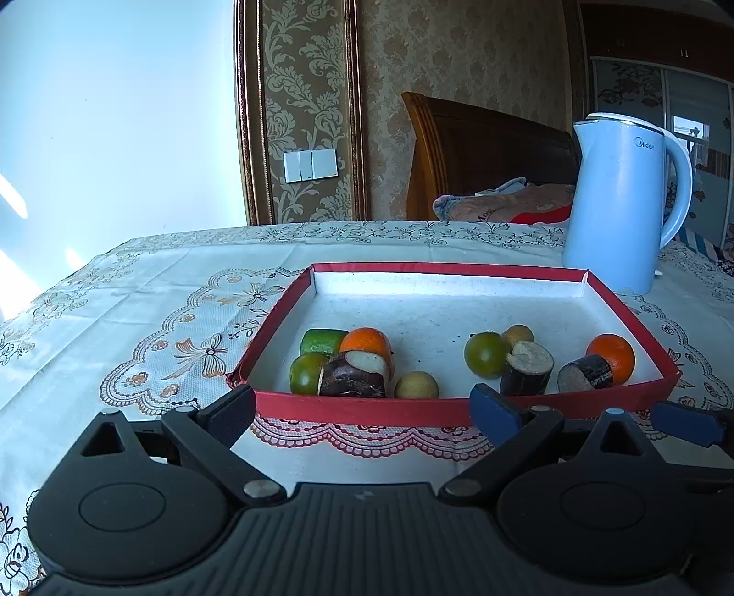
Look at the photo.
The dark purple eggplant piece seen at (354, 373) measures 25mm across.
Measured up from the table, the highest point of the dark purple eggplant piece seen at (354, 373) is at 51mm.
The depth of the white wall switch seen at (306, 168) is 946mm.
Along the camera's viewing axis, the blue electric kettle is 340mm out.
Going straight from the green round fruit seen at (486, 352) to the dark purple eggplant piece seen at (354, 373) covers 100mm.
